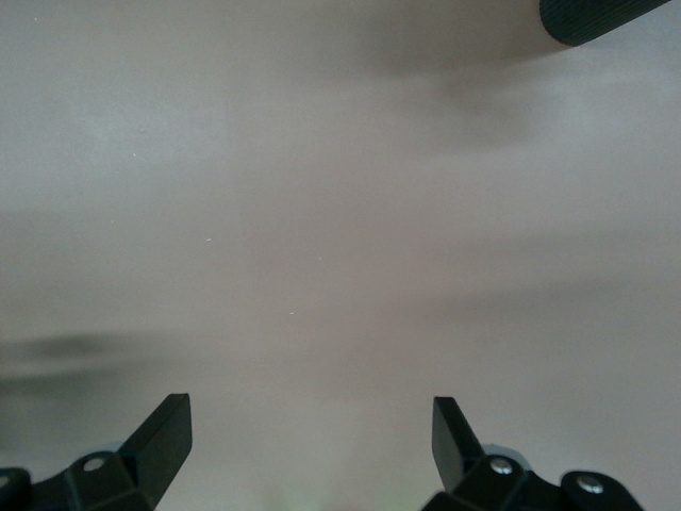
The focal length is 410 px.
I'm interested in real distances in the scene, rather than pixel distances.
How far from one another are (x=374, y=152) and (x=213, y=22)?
0.253m

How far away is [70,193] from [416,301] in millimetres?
490

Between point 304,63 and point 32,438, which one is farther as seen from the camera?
point 32,438

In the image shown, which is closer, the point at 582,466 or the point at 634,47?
the point at 634,47

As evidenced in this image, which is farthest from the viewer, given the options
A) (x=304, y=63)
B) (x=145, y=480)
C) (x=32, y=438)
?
(x=32, y=438)

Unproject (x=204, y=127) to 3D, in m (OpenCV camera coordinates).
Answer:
(-0.178, -0.167, 0.527)

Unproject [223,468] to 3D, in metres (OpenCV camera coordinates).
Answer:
(-0.186, 0.330, 0.636)

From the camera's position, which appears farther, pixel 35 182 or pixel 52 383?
pixel 52 383

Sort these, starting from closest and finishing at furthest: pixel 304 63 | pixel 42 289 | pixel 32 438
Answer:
pixel 304 63 < pixel 42 289 < pixel 32 438

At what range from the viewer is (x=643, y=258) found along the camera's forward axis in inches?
22.42

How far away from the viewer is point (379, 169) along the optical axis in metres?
0.541

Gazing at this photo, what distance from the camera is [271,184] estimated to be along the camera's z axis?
54.3cm

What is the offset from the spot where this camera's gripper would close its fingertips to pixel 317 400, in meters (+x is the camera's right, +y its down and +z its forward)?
(-0.027, 0.154, 0.449)

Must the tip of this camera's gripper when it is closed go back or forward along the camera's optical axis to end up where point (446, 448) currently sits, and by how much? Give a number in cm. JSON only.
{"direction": "back", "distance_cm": 3.0}

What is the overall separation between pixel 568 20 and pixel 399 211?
0.287 meters

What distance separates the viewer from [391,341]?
59.2 cm

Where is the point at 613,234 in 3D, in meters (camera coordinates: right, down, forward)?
(0.372, -0.031, 0.562)

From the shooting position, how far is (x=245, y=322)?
0.584 metres

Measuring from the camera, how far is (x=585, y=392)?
0.613 meters

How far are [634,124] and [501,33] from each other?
0.212 metres

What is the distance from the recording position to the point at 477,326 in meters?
0.589

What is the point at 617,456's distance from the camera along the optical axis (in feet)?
2.091

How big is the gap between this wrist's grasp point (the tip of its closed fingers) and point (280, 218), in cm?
41.1

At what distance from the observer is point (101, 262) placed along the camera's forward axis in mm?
563

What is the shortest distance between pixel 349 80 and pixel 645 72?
0.376 metres

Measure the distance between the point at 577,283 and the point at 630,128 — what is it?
215 mm

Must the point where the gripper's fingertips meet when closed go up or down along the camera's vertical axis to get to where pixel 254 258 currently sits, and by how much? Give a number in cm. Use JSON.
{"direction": "up", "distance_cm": 5.8}
